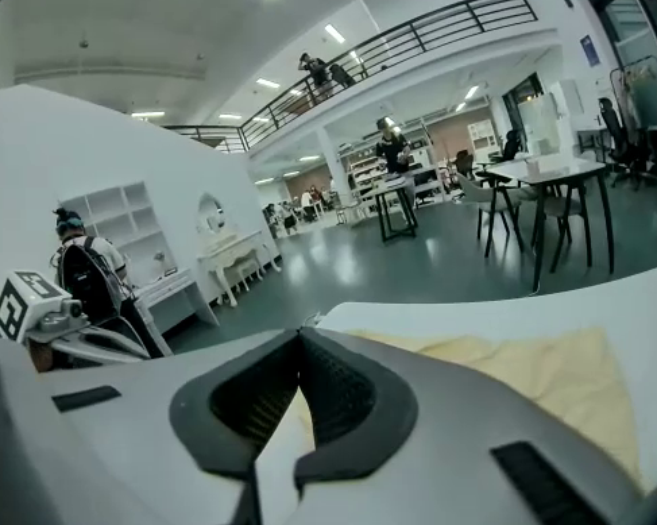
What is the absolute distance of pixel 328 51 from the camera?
4.652 meters

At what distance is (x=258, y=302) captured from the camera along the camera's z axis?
2.480 meters

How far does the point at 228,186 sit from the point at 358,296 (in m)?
2.725

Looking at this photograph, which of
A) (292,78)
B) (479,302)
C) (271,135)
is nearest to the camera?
(479,302)

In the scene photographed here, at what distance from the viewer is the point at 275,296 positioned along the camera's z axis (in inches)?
99.47

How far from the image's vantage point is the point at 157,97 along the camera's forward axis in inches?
152.48

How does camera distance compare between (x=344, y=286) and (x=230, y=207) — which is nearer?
(x=344, y=286)

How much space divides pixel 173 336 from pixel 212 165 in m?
2.630

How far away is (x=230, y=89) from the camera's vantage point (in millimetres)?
4734

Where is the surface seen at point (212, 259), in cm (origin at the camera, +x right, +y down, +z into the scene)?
(-146.4, 0.1, 235.5)

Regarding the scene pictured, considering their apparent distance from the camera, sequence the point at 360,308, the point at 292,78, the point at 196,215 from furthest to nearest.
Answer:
1. the point at 292,78
2. the point at 196,215
3. the point at 360,308

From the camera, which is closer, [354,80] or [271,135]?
[354,80]

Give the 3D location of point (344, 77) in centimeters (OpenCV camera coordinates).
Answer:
(51.2, -418.1, 356.5)

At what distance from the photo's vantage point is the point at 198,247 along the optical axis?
2.439 m

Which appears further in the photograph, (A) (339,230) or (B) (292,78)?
(B) (292,78)

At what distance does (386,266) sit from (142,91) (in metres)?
8.057

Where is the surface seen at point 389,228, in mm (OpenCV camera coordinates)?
(1008, -536, 3316)

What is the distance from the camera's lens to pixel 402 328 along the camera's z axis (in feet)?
1.439

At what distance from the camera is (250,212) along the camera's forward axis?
3408mm

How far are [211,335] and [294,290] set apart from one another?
43.21 inches

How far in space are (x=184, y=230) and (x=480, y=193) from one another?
10.883 feet

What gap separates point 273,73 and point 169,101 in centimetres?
386.0

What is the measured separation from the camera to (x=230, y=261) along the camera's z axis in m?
2.533
